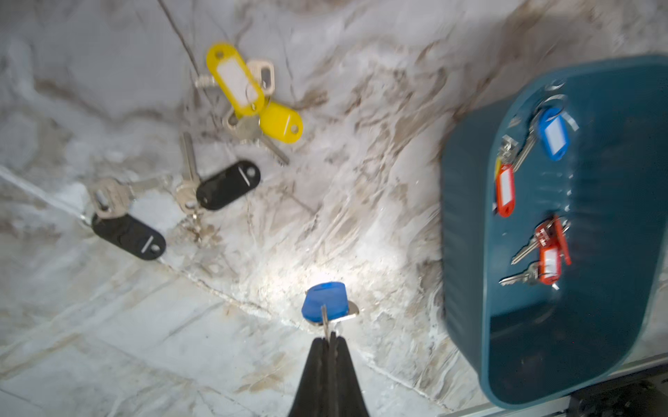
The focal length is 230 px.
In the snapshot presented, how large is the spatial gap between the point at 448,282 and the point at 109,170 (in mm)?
280

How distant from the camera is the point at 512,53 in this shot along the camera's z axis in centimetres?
19.4

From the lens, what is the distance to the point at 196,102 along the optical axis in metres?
0.161

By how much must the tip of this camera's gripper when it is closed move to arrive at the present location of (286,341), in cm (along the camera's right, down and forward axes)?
(-4.1, 5.7, 12.1)

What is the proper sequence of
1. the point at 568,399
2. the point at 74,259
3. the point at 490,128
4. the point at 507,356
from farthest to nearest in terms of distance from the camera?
the point at 568,399
the point at 507,356
the point at 74,259
the point at 490,128

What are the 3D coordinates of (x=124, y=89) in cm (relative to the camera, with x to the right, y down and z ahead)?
(-13.3, -7.7, 15.2)

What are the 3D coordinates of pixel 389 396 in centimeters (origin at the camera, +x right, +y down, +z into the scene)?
(6.5, 18.4, 25.7)

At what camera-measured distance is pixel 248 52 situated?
15.9cm

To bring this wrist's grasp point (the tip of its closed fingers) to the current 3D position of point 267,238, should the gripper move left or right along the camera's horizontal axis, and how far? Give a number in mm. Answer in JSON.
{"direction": "left", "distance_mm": 52}

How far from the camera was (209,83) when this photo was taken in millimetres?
159

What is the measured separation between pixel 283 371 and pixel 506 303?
24.2 cm

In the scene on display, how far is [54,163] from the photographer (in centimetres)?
15.4

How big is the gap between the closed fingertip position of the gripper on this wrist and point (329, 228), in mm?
112

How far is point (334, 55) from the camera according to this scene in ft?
0.558

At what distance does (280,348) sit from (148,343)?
10.8cm

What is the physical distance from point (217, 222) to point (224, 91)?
0.087m

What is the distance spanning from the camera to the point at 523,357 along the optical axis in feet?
0.777

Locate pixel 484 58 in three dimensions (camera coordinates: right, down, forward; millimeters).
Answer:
(125, -121, 191)

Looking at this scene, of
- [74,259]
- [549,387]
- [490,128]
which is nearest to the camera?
[490,128]

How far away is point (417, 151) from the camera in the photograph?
19.8cm

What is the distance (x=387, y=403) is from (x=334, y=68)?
31.3 cm

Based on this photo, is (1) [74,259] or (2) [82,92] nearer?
(2) [82,92]

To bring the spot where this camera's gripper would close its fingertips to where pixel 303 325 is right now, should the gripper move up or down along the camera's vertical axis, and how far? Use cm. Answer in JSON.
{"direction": "down", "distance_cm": 4.3}

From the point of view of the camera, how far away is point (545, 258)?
0.799ft

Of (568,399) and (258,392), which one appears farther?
(568,399)

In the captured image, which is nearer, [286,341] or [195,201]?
[195,201]

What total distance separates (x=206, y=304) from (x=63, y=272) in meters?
0.099
